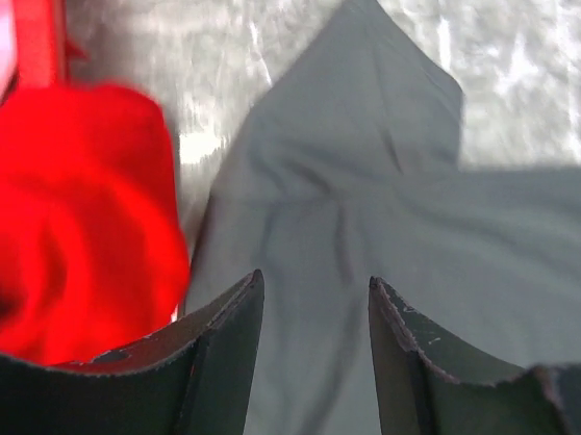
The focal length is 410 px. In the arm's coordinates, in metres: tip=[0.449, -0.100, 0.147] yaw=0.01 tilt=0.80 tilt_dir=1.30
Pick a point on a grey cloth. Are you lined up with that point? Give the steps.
Grey cloth: pixel (340, 188)
Going straight down, the gripper lands at: (271, 238)
Offset right in the image ≈ 0.048 m
Offset up in the image ≈ 0.034 m
Image right, in the arm's axes = (cos(yaw), sin(yaw)) = (cos(0.01), sin(0.01)) = (1.000, 0.010)
Image up, in the arm's axes = (-sin(yaw), cos(yaw)) = (-0.010, 1.000)
Move = offset right * image right + offset up * image up = 0.048 * (1.000, 0.010) + 0.034 * (-0.010, 1.000) = (0.048, 0.034) m
Target = tip + move = (0.449, -0.100) + (0.048, 0.034) = (0.497, -0.066) m
Distance to move = sqrt(0.048^2 + 0.034^2) = 0.059 m
Lined up (within 0.02 m)? 0.059 >= 0.02, so no
